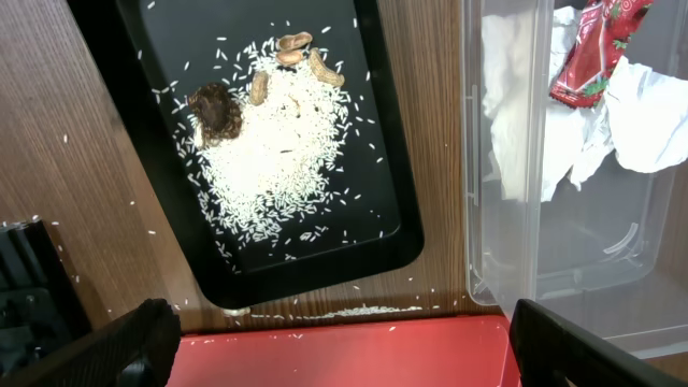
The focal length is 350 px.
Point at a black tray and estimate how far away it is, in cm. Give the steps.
Pixel: (173, 31)
Edges: (140, 157), (396, 103)
Size in the image = sqrt((396 - 140)**2 + (157 - 103)**2) = 262 px
Actual size ~ 19.8 cm
Depth = focal length * actual size / size in the image = 350 * 19.8 / 262 = 26.5 cm
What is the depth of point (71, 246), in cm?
30.7
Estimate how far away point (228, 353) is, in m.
0.35
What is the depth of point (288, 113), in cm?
28.0
